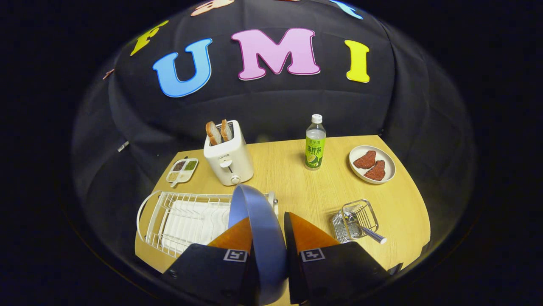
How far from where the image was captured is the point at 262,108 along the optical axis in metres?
0.551

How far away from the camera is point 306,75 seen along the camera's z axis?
464 mm

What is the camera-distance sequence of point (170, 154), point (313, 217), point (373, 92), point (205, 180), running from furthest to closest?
1. point (170, 154)
2. point (373, 92)
3. point (205, 180)
4. point (313, 217)

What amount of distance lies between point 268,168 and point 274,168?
0.070 ft

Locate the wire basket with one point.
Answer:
[355,219]

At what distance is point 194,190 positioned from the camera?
42.9cm

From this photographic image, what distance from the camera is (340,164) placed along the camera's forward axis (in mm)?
476

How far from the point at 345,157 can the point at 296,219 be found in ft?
1.515

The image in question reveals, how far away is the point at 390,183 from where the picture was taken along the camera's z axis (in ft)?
1.211

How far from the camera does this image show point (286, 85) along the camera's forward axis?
0.489m

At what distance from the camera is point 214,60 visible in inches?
14.21

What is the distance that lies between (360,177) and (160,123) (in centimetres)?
91.3

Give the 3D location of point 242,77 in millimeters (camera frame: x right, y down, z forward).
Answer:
(-129, -357, 440)

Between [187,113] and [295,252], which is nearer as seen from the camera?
[295,252]

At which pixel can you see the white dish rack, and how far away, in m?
[170, 220], 0.314 m

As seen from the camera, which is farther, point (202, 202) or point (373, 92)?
point (373, 92)

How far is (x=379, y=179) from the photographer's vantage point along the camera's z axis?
0.375 m

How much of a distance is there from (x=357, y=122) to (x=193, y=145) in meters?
0.913

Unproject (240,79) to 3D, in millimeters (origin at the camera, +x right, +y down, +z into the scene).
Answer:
(-136, -353, 444)
